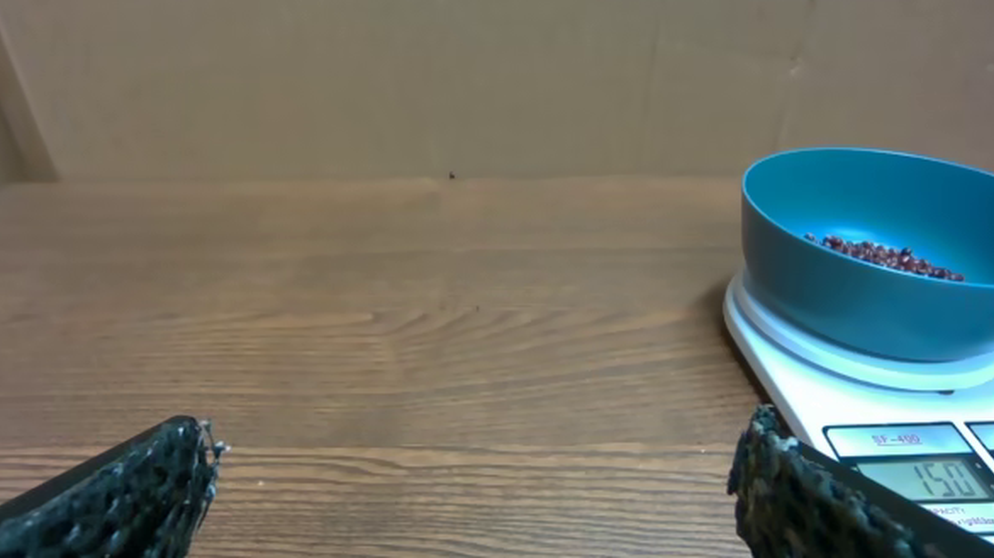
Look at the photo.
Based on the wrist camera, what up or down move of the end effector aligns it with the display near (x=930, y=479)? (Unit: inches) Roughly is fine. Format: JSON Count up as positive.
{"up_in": -5}
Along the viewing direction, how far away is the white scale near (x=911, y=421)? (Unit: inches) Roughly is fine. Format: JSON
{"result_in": 11}
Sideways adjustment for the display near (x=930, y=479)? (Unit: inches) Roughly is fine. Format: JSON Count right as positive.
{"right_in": 8}
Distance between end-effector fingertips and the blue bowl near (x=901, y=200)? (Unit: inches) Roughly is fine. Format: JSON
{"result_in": 16}
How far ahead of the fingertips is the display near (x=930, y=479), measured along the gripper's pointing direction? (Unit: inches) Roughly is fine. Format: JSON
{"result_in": 4}
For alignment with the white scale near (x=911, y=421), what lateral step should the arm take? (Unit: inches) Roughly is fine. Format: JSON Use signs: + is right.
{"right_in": 9}
